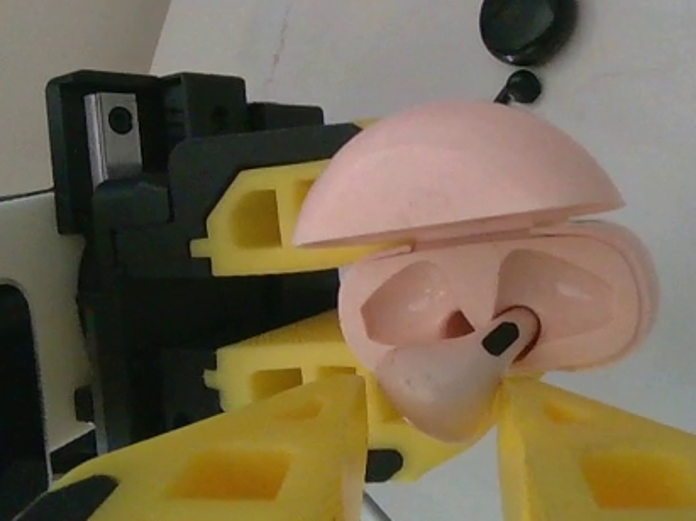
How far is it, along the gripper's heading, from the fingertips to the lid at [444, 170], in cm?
0.7
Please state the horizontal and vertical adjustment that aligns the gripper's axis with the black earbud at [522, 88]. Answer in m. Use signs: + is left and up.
(-0.043, -0.036)
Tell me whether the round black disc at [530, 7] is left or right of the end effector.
right
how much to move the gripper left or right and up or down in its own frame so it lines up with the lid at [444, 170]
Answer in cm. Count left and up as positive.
(-0.1, 3.4)
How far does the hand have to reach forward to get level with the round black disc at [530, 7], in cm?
23.9
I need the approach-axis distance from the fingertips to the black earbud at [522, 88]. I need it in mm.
232
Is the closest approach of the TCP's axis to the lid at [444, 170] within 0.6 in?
No
